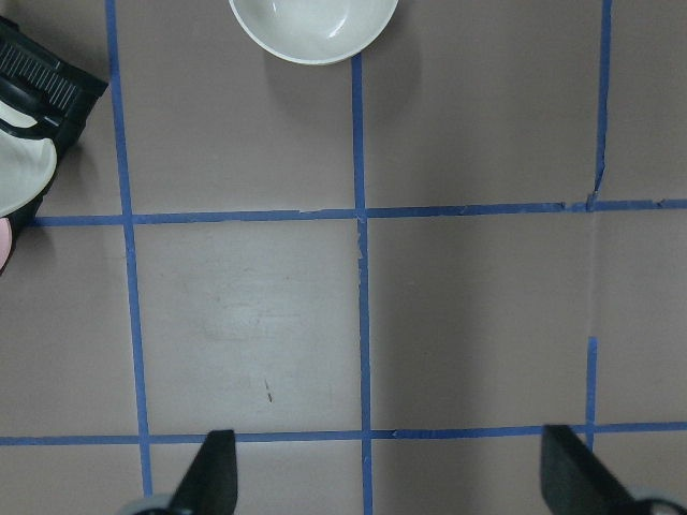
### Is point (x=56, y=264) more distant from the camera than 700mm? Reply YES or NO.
NO

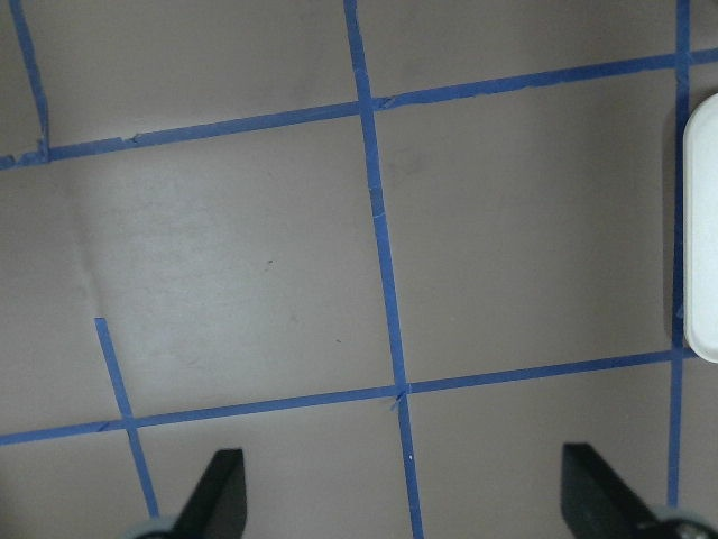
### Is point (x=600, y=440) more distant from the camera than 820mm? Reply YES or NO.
NO

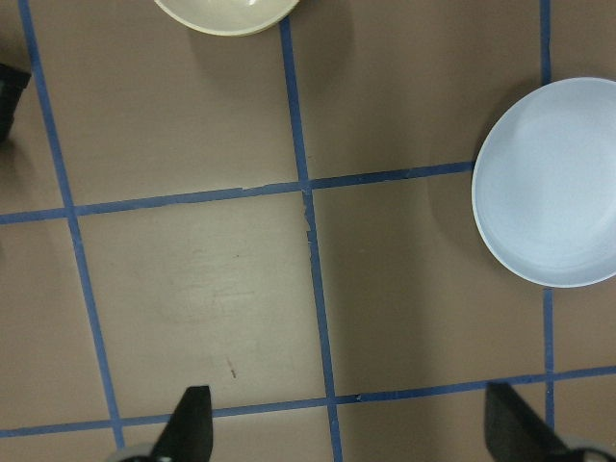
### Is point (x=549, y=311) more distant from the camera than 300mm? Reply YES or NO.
YES

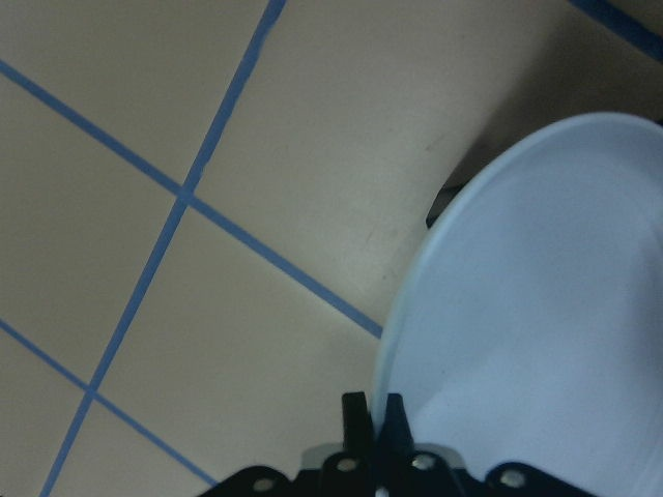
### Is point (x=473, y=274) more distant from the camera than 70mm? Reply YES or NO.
YES

